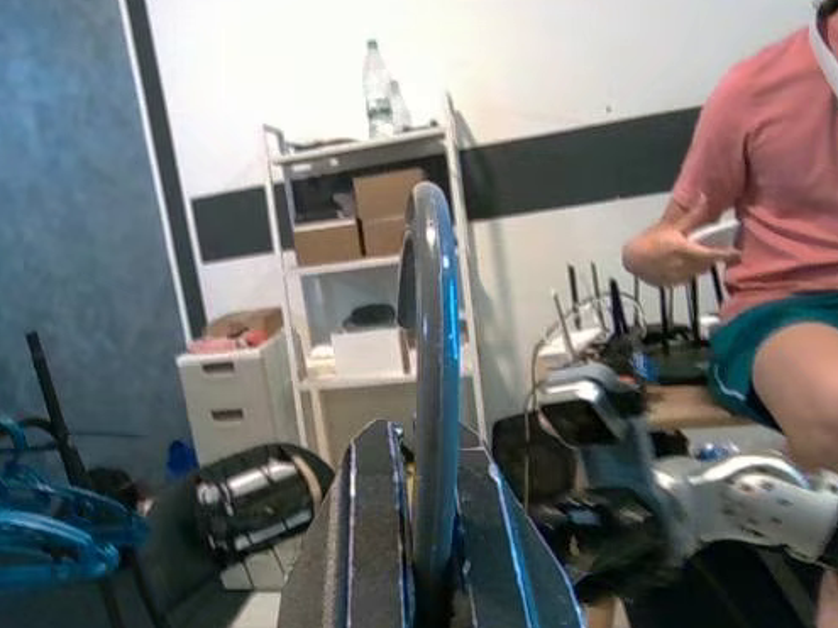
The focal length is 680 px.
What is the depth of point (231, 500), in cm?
110.7
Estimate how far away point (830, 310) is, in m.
0.993
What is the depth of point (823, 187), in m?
0.991
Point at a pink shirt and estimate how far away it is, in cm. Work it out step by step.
Position in the image: (776, 154)
Endpoints: (738, 64), (830, 290)
Apparent span = sqrt((830 - 738)^2 + (290 - 64)^2) = 244 px
Actual span: about 37.2 cm
Distance = focal length * actual span / apparent span = 680 * 37.2 / 244 = 103.7 cm
